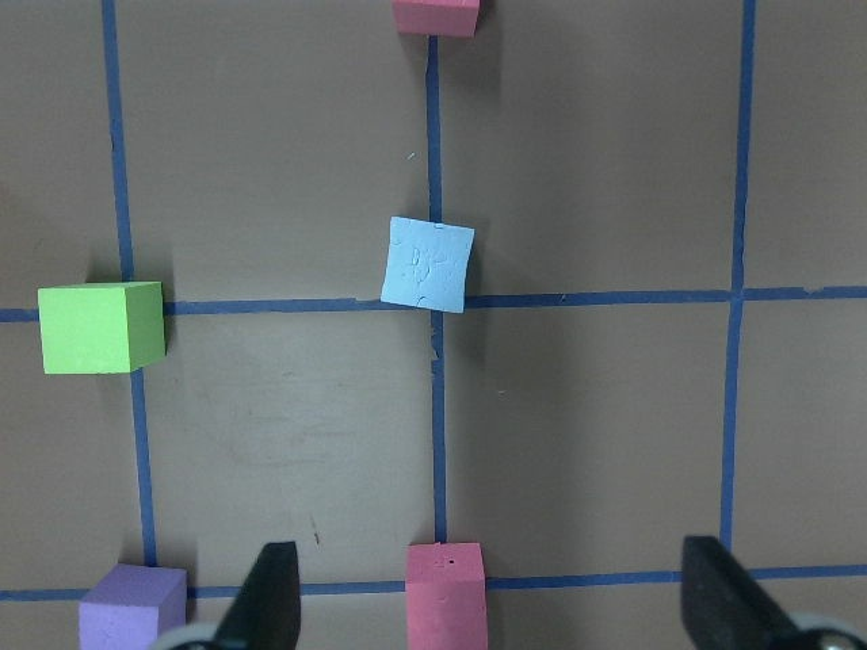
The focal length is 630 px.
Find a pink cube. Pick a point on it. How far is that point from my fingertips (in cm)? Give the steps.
Where the fingertips would meet: pixel (485, 552), depth ~ 16.0 cm
Pink cube: pixel (423, 23), depth ~ 45.1 cm
Ahead = object depth - fingertip depth = 45.1 - 16.0 = 29.1 cm
Right of the fingertips ~ -2.2 cm
Down from the fingertips ~ -27.6 cm
Total distance = sqrt(ahead**2 + right**2 + down**2) = sqrt(29.1**2 + (-2.2)**2 + (-27.6)**2) = 40.2 cm
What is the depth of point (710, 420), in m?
0.517
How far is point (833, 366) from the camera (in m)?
0.514
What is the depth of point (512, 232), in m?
0.495
